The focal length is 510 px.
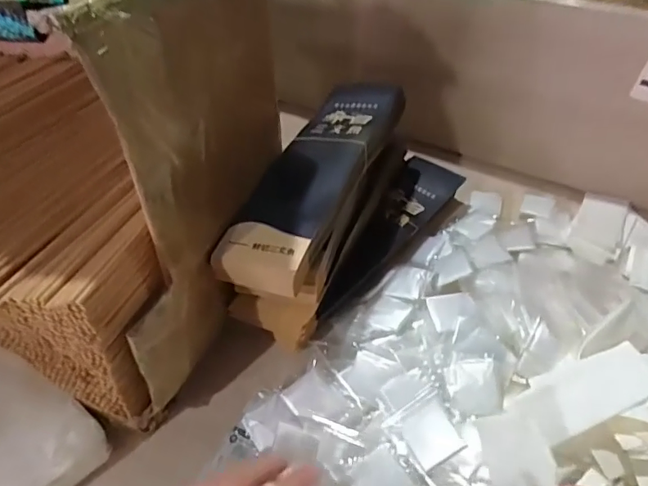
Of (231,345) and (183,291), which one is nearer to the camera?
(183,291)

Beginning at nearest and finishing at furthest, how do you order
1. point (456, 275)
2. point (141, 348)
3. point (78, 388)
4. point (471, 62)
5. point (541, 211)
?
1. point (141, 348)
2. point (78, 388)
3. point (456, 275)
4. point (541, 211)
5. point (471, 62)

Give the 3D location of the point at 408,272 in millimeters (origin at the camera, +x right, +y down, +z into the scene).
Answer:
(84, 29, 502)

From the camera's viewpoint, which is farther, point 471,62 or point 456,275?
point 471,62

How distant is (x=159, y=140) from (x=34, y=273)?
13.7 centimetres

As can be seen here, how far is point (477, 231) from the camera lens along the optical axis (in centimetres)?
54.7

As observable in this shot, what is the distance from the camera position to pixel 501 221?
1.874ft

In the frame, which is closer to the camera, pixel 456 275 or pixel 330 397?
pixel 330 397

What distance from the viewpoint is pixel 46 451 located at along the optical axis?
0.376m

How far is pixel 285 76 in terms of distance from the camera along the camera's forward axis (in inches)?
27.83

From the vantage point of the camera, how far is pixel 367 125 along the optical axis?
19.35 inches

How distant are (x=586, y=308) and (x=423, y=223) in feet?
0.581

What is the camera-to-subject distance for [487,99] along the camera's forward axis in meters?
0.699

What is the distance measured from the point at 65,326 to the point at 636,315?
452mm

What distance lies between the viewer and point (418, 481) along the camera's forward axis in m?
0.364

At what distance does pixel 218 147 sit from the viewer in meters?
0.377

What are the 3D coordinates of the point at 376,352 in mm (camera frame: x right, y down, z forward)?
(44, 92, 427)

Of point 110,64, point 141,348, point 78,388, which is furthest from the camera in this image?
point 78,388

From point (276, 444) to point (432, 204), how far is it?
0.986 ft

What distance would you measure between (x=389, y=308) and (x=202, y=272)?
18.4 centimetres

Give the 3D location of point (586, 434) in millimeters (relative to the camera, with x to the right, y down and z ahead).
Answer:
(192, 141, 372)

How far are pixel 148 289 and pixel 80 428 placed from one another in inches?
4.96

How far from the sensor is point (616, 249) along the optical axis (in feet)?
1.685
